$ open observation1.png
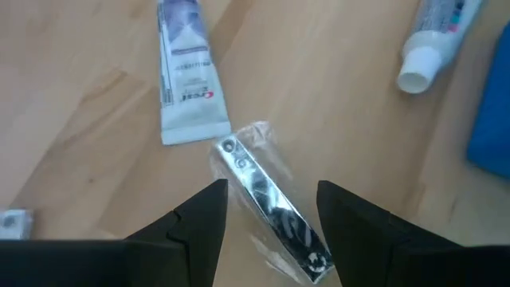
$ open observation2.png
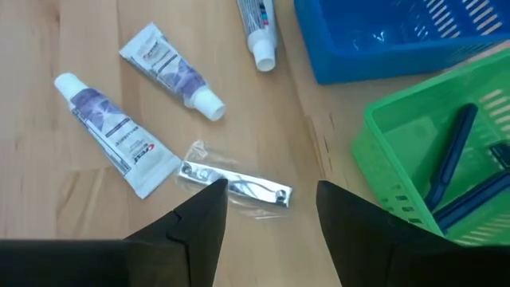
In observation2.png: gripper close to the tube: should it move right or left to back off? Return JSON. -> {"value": "right"}
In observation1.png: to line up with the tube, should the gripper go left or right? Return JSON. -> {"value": "right"}
